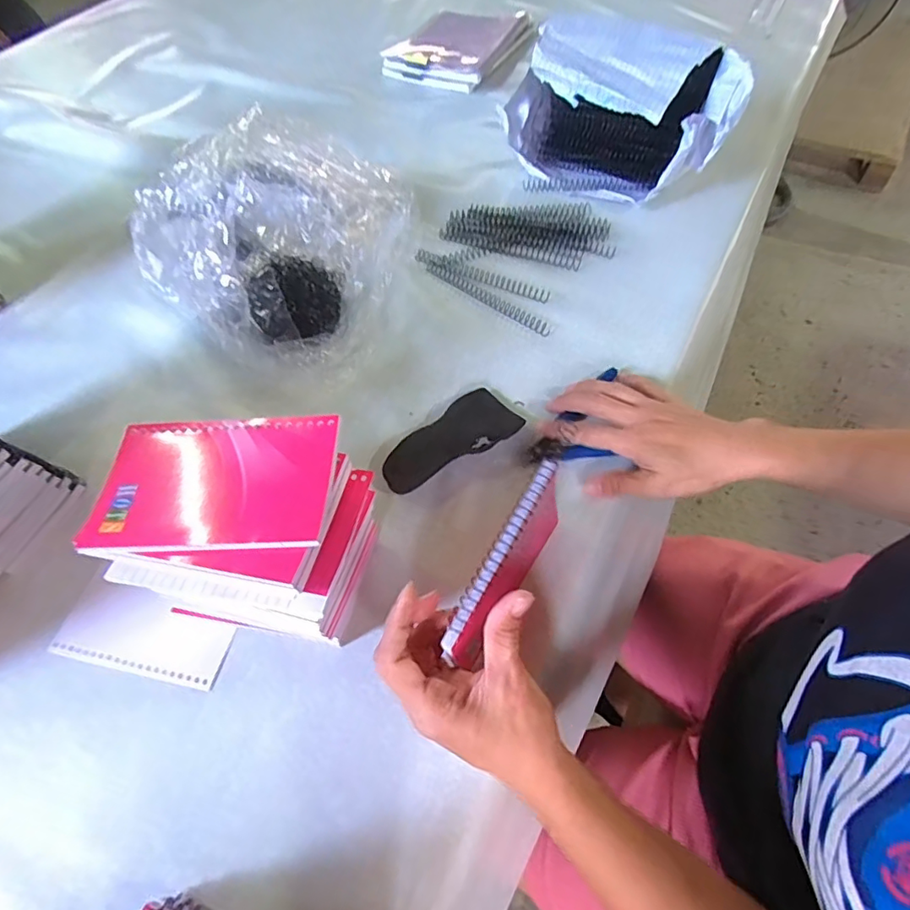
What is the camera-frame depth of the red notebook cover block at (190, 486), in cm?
29.4
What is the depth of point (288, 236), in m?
0.42
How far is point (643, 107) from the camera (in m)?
0.53
